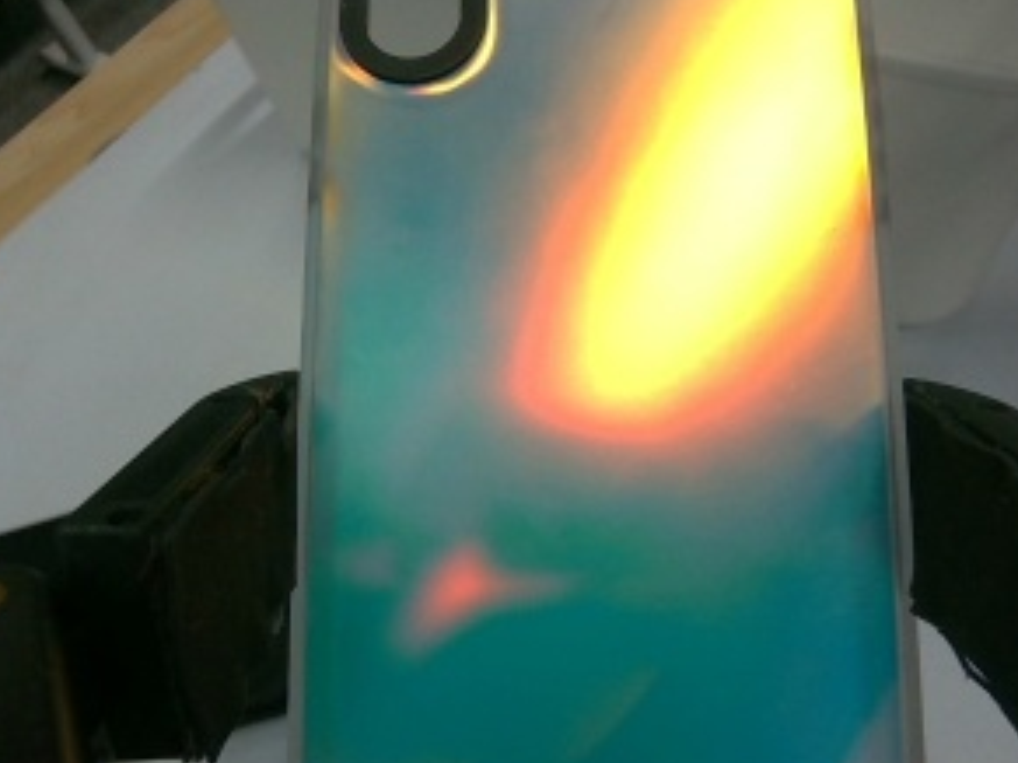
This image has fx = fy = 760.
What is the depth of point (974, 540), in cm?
7.8
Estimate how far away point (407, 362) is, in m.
0.083
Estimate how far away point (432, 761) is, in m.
0.077
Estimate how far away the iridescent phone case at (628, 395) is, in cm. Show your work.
Physical size ≈ 6.4 cm
Opposite edges: (306, 395), (886, 395)
Apparent size = 886 − 306 = 580 px
Distance from the camera = focal length × physical size / apparent size = 760 × 6.4 / 580 = 8.4 cm
